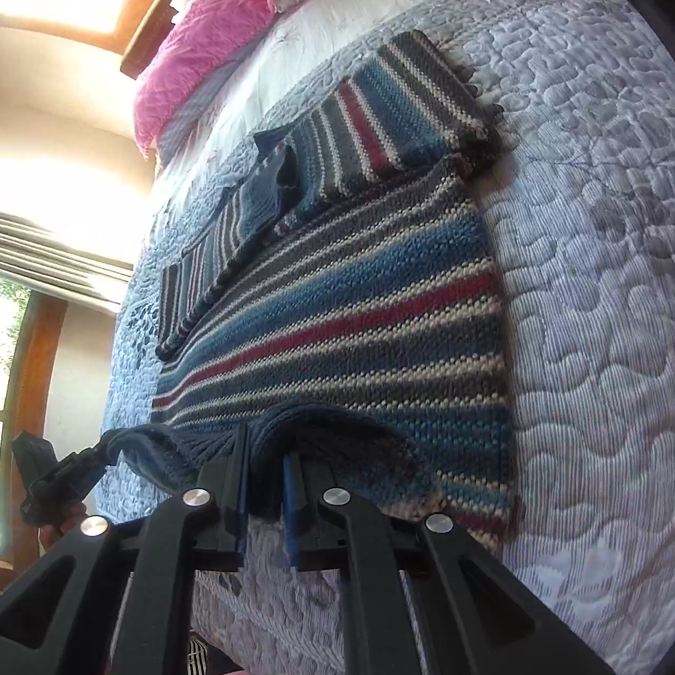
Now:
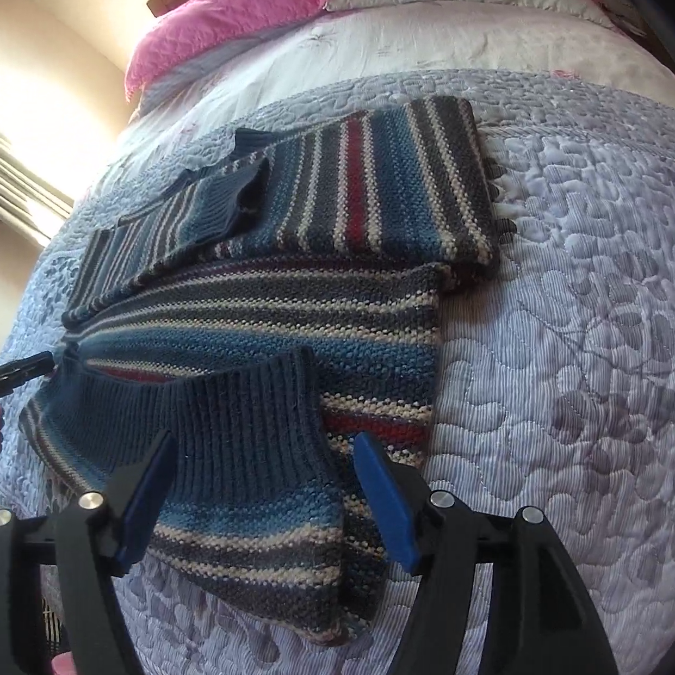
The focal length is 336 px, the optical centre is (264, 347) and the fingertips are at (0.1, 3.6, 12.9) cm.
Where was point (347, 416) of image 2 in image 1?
[426, 295]
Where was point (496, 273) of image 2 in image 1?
[501, 146]
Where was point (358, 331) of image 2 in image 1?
[410, 230]
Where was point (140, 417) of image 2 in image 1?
[250, 397]
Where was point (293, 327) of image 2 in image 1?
[359, 253]
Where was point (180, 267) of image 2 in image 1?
[250, 258]
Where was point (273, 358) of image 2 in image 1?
[352, 283]
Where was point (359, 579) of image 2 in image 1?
[487, 435]
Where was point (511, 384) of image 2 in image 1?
[548, 215]
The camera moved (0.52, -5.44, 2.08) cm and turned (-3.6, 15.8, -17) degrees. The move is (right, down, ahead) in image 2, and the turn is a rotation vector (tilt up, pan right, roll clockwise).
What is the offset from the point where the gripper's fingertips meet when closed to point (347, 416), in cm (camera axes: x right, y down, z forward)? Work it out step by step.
Match in image 1: (426, 295)
Lens distortion: large, but it mostly cancels out here
Without the rotation = (426, 295) rotated by (3.6, -15.8, 17) degrees = (335, 312)
Parallax in y = 312 - 416 = -104 px
Pixels from centre = 312 - 347 = -35 px
Depth = (focal length · move down - pixels from centre · move ahead) / parallax = (336 · (-5.44) - (-35) · 2.08) / (-104) = (-1827.84 - (-72.8)) / (-104) = -1755.04 / (-104) = 16.9 cm
Right of the camera ≈ 4.4 cm
Down from the camera ≈ 3.6 cm
From the fingertips = (right, down, depth) - fingertips = (4.4, 3.6, 16.9) - (0.1, 3.6, 12.9) = (4.3, 0.0, 4.0) cm
Is that point where the fingertips would close? no
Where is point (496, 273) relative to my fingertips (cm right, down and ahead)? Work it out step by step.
Match in image 1: (501, 146)
Lens distortion: too large to triangulate
Depth ≈ 15.9 cm
Right of the camera ≈ 13.6 cm
Down from the camera ≈ -4.4 cm
From the fingertips = (right, down, depth) - fingertips = (13.6, -4.4, 15.9) - (0.1, 3.6, 12.9) = (13.5, -8.0, 3.0) cm
Is that point where the fingertips would close? no
